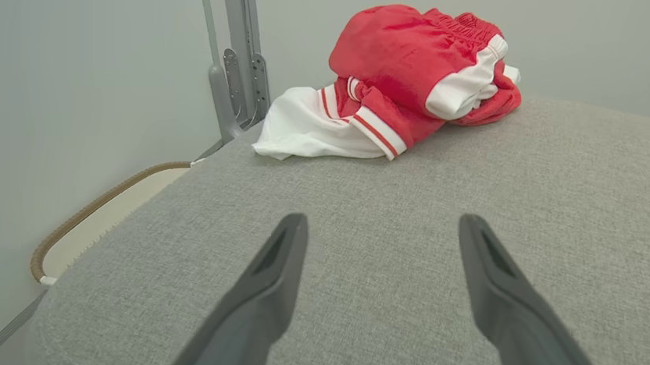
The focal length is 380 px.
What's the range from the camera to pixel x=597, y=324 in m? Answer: 0.17
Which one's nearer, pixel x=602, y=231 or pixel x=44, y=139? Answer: pixel x=602, y=231
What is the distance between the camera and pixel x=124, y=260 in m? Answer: 0.23
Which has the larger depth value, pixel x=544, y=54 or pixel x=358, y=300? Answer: pixel x=544, y=54
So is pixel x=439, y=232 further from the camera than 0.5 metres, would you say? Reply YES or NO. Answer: NO
